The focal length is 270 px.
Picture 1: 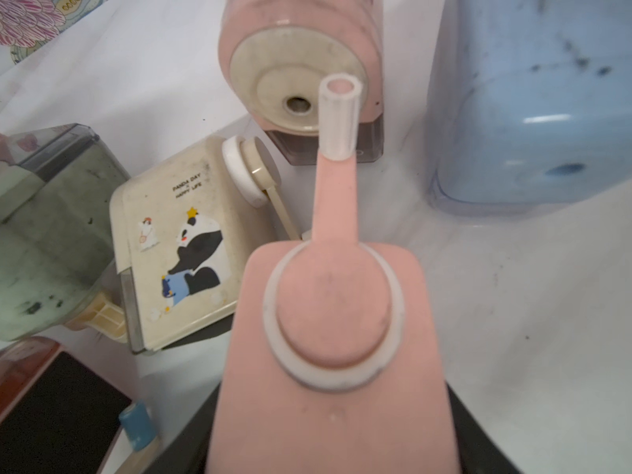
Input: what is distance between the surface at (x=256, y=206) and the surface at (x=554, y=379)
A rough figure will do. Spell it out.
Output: Fourteen centimetres.
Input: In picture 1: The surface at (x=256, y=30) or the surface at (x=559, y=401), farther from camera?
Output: The surface at (x=559, y=401).
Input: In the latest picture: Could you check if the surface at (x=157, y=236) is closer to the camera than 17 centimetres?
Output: Yes.
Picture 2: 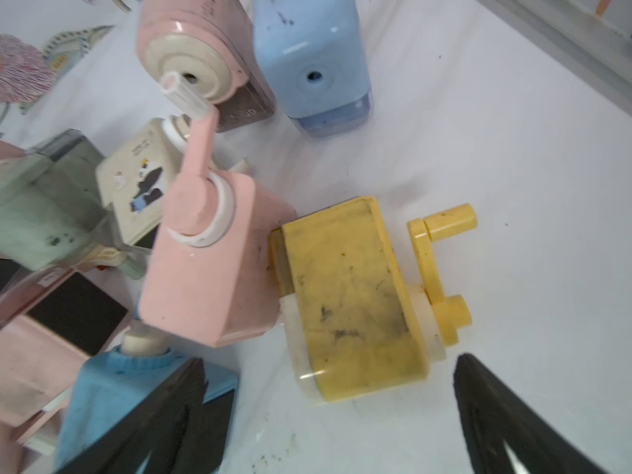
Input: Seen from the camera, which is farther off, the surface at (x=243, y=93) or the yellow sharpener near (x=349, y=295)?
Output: The surface at (x=243, y=93).
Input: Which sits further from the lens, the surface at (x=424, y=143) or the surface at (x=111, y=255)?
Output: The surface at (x=111, y=255).
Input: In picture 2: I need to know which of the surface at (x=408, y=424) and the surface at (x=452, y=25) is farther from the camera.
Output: The surface at (x=452, y=25).
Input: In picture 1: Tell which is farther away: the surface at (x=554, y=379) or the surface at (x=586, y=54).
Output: The surface at (x=554, y=379).
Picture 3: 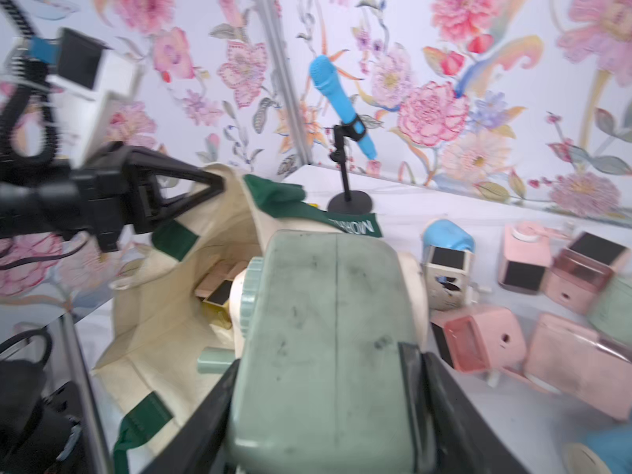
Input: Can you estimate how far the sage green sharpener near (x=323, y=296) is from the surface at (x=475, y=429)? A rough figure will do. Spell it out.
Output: Five centimetres.
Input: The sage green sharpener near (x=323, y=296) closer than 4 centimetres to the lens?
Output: No.
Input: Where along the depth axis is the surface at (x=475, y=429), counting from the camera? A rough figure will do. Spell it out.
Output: Seven centimetres.
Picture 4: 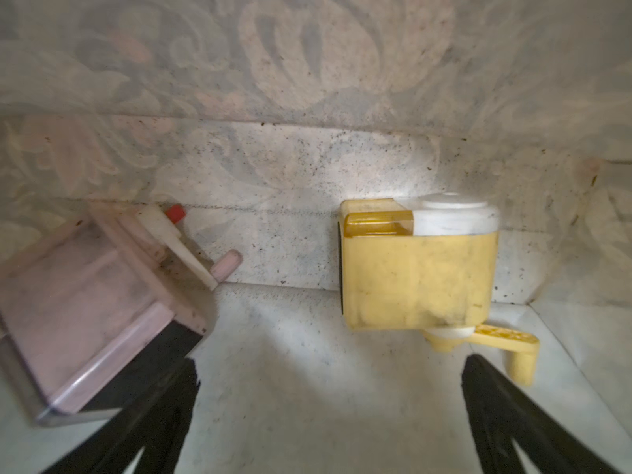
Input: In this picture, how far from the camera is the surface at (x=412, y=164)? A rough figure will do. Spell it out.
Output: Sixteen centimetres.
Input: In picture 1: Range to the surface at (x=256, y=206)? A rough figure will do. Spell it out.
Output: Twelve centimetres.
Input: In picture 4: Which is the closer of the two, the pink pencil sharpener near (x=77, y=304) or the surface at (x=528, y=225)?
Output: The pink pencil sharpener near (x=77, y=304).
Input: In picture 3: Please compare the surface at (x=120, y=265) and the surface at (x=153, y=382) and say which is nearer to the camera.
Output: The surface at (x=153, y=382).
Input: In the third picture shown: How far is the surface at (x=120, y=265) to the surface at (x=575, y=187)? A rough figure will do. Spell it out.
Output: Ninety-nine centimetres.
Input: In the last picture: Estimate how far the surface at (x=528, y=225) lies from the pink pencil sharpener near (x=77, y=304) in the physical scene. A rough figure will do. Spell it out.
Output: Twenty-five centimetres.
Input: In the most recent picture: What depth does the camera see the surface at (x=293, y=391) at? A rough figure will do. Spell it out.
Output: Fifteen centimetres.
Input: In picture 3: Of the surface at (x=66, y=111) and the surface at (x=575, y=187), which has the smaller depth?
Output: The surface at (x=66, y=111).
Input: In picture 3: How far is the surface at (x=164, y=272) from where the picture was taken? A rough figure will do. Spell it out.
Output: Thirty-two centimetres.
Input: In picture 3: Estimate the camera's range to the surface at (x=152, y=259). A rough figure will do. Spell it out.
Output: Thirty-one centimetres.
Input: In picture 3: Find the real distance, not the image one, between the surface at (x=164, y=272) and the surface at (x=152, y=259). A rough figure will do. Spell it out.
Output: Two centimetres.
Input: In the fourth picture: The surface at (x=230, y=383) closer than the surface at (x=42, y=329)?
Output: No.
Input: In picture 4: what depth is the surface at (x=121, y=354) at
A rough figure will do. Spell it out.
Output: Twelve centimetres.
